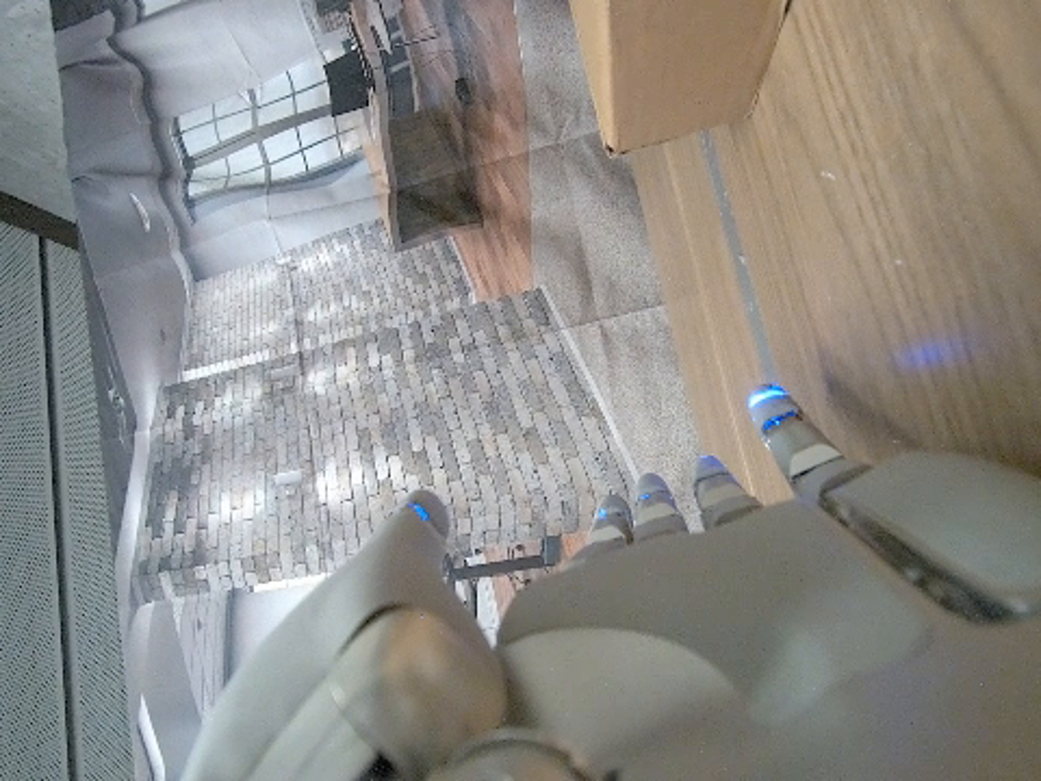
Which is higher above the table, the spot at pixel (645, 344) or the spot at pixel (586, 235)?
The spot at pixel (586, 235).
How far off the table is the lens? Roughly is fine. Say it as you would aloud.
Eight centimetres.
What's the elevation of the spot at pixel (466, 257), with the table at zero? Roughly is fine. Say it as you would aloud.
Twenty-one centimetres.
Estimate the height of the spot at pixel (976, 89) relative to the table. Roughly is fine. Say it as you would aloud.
Zero centimetres.
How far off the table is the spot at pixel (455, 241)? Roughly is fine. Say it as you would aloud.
Twenty-two centimetres.
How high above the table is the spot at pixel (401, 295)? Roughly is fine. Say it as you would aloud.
Thirty-one centimetres.
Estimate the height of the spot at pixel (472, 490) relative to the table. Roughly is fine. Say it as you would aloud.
Twenty-seven centimetres.
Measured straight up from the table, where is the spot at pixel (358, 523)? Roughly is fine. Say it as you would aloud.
Forty-three centimetres.
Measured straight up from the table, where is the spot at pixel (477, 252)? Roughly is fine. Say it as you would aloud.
Twenty centimetres.
